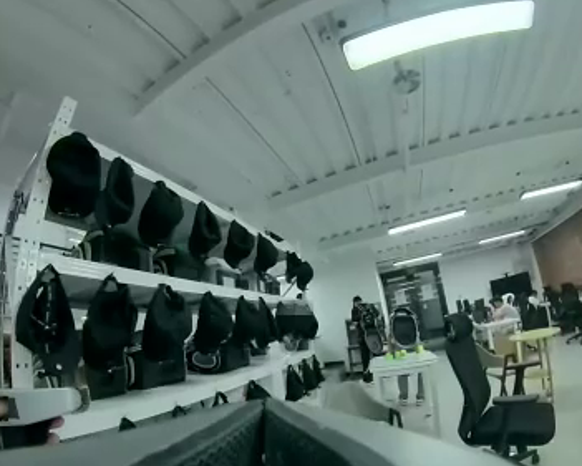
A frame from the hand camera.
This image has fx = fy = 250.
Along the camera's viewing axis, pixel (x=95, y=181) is 23.1 in out.
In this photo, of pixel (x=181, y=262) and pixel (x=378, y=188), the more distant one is pixel (x=378, y=188).
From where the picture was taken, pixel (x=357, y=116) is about 86.2 in away.
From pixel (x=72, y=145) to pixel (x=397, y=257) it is 208.2 in.
